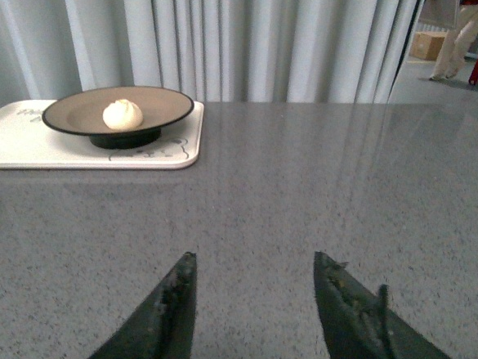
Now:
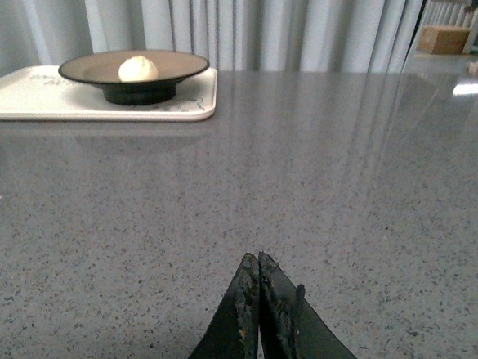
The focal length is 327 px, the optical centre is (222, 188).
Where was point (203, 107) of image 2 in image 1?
[186, 152]
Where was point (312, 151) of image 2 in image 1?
[294, 206]
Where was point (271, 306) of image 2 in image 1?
on the gripper
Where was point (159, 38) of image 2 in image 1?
[147, 71]
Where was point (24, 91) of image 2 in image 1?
[10, 130]
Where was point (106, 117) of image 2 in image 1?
[90, 166]
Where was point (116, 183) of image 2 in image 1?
[96, 251]
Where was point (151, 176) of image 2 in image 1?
[132, 241]
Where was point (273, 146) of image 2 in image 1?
[255, 200]
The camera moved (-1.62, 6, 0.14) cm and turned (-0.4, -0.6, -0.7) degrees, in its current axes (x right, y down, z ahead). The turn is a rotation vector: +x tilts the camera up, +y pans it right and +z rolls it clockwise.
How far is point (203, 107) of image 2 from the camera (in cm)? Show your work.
In image 1: (186, 152)
Lens distortion: small
Without the rotation = (186, 152) rotated by (0.4, 0.6, 0.7) degrees = (190, 149)
Shift in y = 149 - 107 = 42 px
Pixels from centre = 149 - 188 = -39 px
Depth = (focal length × move down - pixels from centre × move ahead) / shift = (327 × 6 - (-39) × 0.14) / 42 = (1962 - (-5.46)) / 42 = 1967.46 / 42 = 46.8 cm
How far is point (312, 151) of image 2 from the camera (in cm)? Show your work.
In image 1: (294, 206)
Lens distortion: small
Without the rotation = (294, 206) rotated by (0.4, 0.6, 0.7) degrees = (297, 205)
Shift in y = 205 - 151 = 54 px
Pixels from centre = 205 - 188 = 17 px
Depth = (focal length × move down - pixels from centre × move ahead) / shift = (327 × 6 - 17 × 0.14) / 54 = (1962 - 2.38) / 54 = 1959.62 / 54 = 36.3 cm
